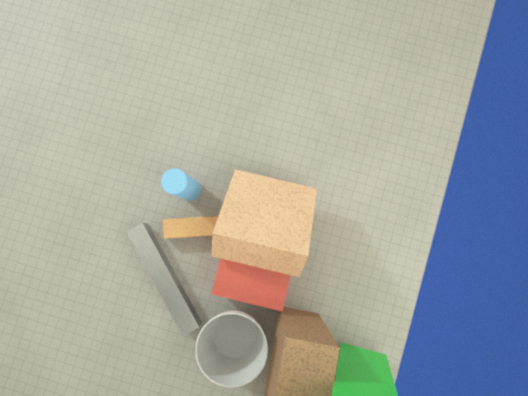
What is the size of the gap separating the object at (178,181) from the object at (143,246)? 4.7 cm
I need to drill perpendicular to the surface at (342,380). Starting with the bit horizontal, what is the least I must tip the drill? 0°
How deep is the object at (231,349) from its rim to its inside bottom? 4.7 cm
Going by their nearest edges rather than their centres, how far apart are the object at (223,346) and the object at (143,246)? 1.1 cm
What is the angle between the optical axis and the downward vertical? 5°
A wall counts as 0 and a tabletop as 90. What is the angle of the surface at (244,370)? 11°
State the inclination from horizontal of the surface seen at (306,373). 0°
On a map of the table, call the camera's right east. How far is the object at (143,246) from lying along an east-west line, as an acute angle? 60°
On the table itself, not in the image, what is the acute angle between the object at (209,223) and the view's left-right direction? 4°
